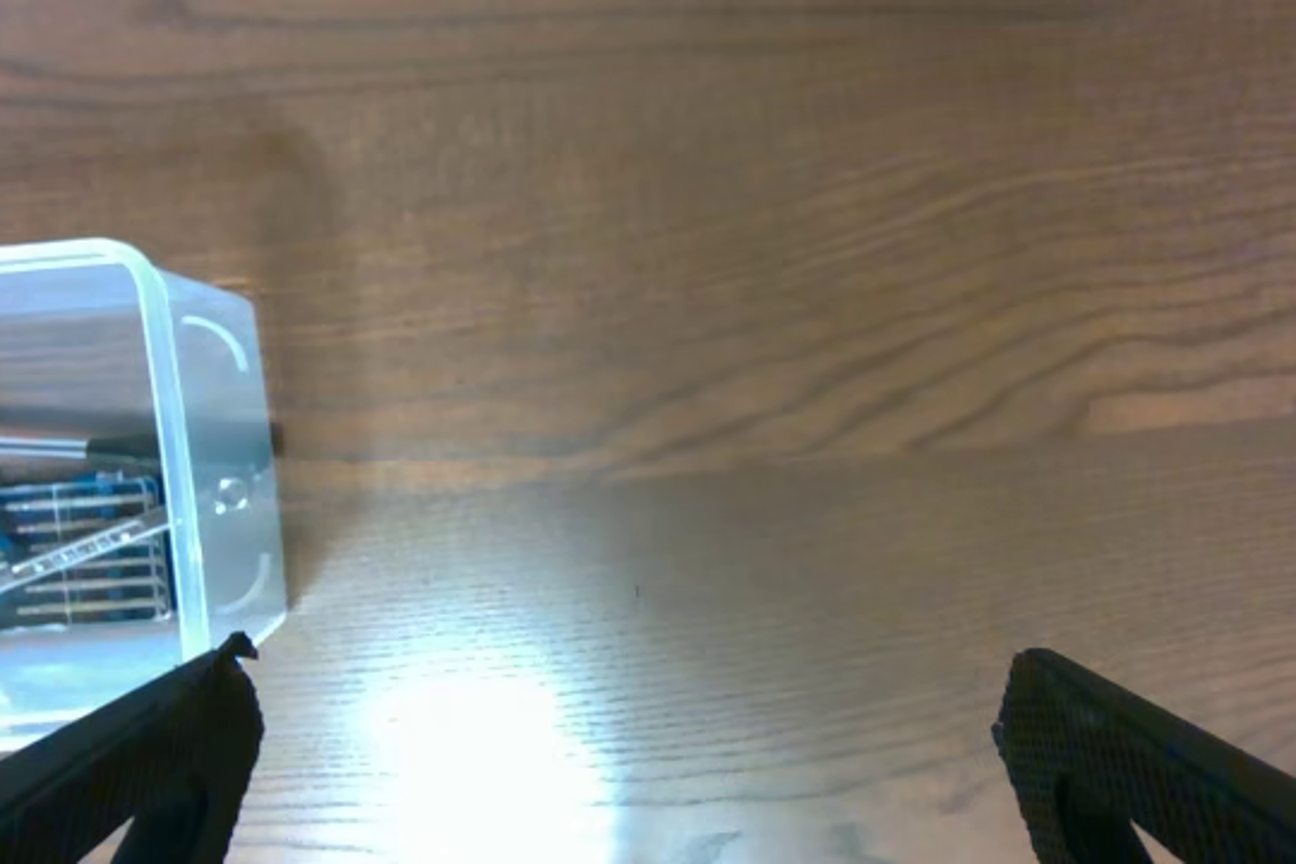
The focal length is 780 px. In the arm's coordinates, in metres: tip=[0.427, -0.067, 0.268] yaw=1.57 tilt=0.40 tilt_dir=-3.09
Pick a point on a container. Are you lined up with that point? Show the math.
Container: at (70, 344)
Going straight down, the gripper lands at: (639, 485)
Offset right in the image ≈ -0.279 m
Offset up in the image ≈ 0.068 m
Image right, in the arm's axes = (cos(yaw), sin(yaw)) = (cos(1.57), sin(1.57)) = (0.001, 1.000)
Image up, in the arm's axes = (-sin(yaw), cos(yaw)) = (-1.000, 0.001)
Move = offset right × image right + offset up × image up = -0.279 × (0.001, 1.000) + 0.068 × (-1.000, 0.001) = (-0.068, -0.279) m
Goal = tip + move = (0.427, -0.067) + (-0.068, -0.279) = (0.359, -0.346) m
Distance to move = √((-0.068)² + (-0.279)²) = 0.287 m
Lined up (within 0.02 m)? 0.287 ≥ 0.02, so no
